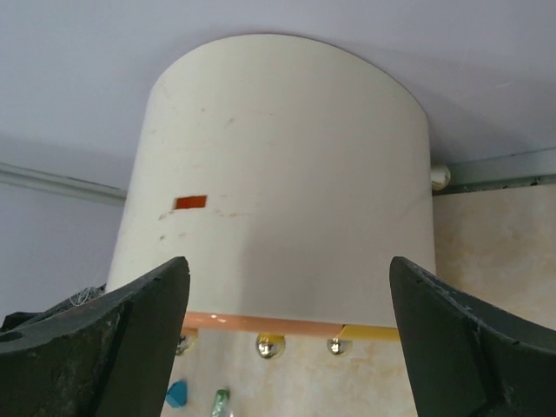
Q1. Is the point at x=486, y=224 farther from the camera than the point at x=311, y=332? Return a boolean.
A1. true

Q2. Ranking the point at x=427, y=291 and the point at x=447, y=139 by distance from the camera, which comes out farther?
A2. the point at x=447, y=139

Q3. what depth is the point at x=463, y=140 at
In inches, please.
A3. around 11.8 in

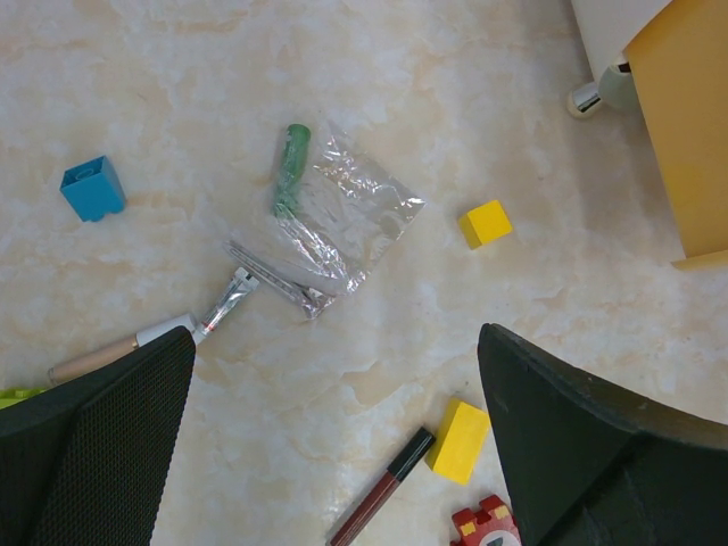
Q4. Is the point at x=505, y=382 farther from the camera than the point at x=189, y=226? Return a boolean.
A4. false

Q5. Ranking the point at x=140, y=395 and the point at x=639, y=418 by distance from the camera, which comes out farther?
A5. the point at x=140, y=395

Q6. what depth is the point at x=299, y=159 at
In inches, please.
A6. around 14.0 in

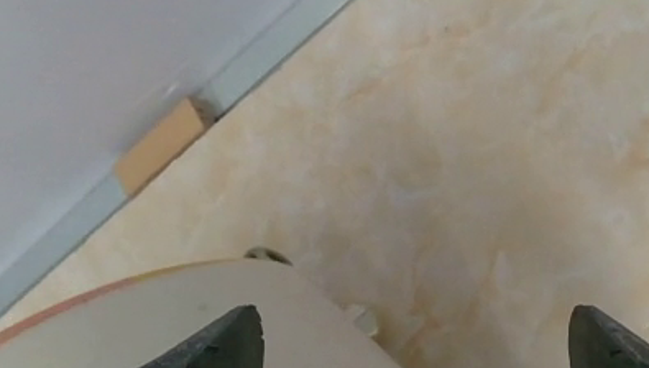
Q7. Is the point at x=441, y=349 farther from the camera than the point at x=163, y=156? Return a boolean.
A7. false

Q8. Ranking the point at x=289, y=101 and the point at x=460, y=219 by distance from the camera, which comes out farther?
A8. the point at x=289, y=101

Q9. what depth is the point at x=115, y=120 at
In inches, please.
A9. around 17.9 in

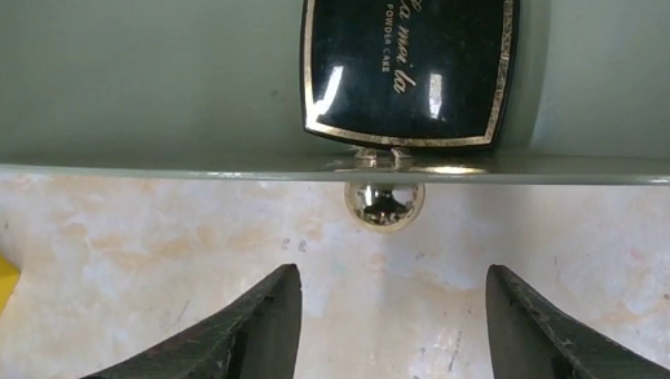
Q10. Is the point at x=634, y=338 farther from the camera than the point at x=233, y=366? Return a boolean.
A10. true

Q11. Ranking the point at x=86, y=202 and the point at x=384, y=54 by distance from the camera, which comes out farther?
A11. the point at x=86, y=202

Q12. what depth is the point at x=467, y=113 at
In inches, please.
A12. around 6.3 in

